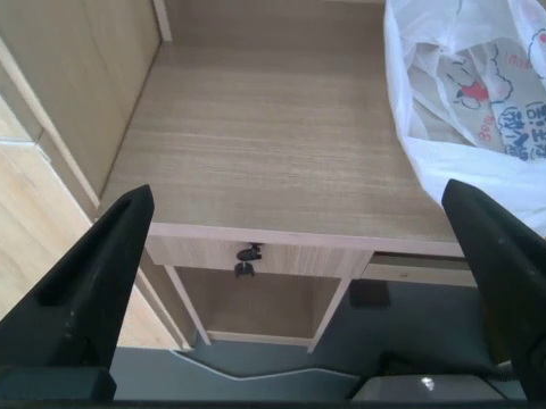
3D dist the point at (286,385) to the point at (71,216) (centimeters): 74.9
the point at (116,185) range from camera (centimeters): 41.0
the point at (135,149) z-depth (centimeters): 44.2
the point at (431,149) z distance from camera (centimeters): 35.2
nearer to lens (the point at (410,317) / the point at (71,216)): point at (71,216)
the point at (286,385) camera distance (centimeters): 93.9
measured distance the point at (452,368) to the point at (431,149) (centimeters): 86.5
